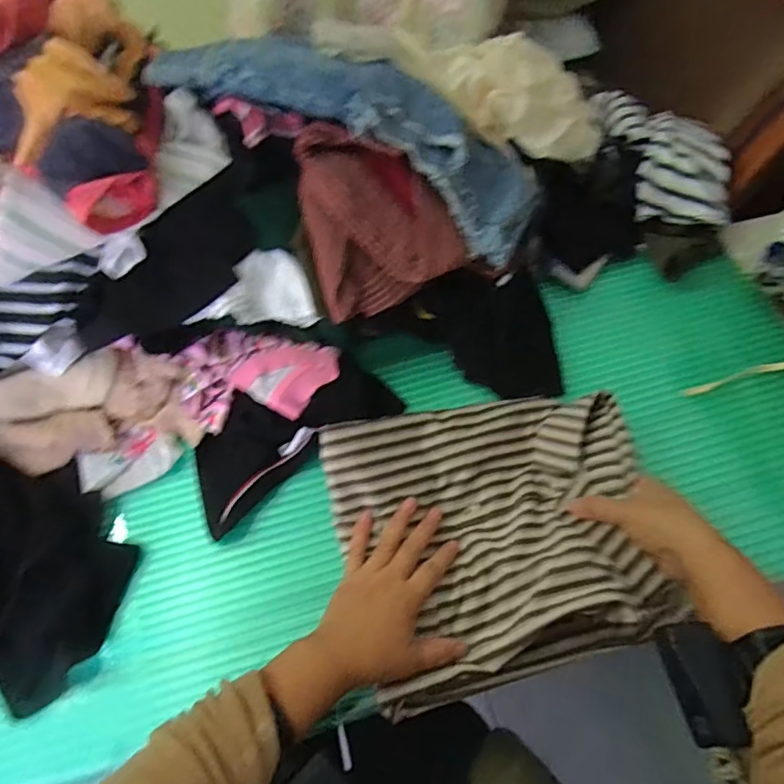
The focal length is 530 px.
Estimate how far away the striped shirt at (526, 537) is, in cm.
48.9
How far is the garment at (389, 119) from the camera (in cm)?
52.7
